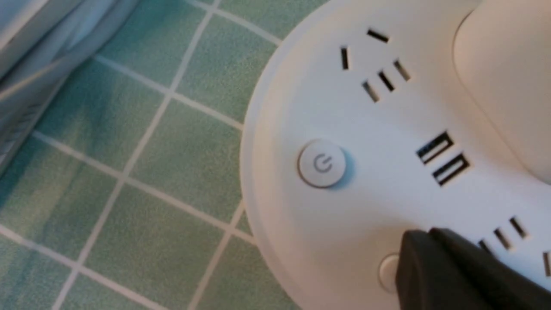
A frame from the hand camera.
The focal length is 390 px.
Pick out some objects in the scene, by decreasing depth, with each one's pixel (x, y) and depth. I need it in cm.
- white round power strip: [378, 80], 12.9 cm
- white plastic object: [321, 163], 12.5 cm
- white plastic object: [502, 50], 10.3 cm

